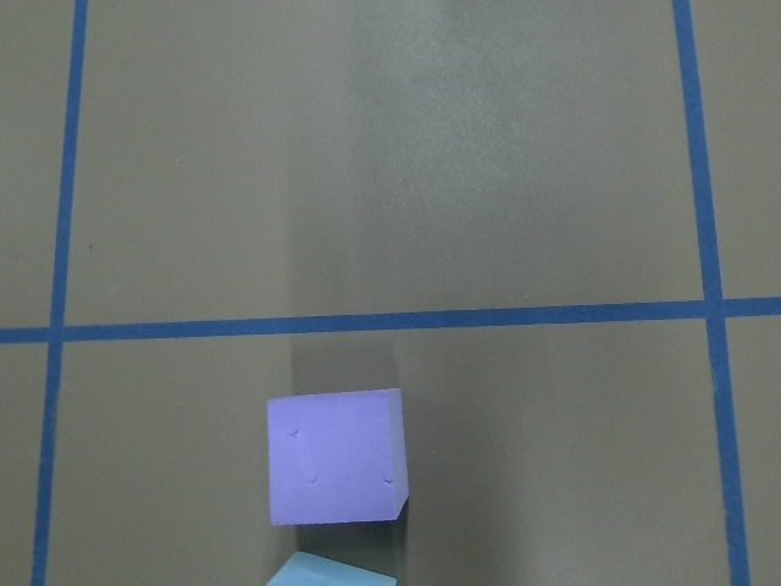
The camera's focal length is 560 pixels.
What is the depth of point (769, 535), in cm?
30.1
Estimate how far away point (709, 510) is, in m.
0.307
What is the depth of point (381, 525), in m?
0.325
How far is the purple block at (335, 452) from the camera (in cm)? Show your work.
True size ≈ 6.1 cm
Edges: (331, 393), (341, 522)
Size in pixels = √((341 - 331)² + (522 - 393)²) = 129 px
Depth = focal length × true size / size in pixels = 560 × 6.1 / 129 = 26.5 cm
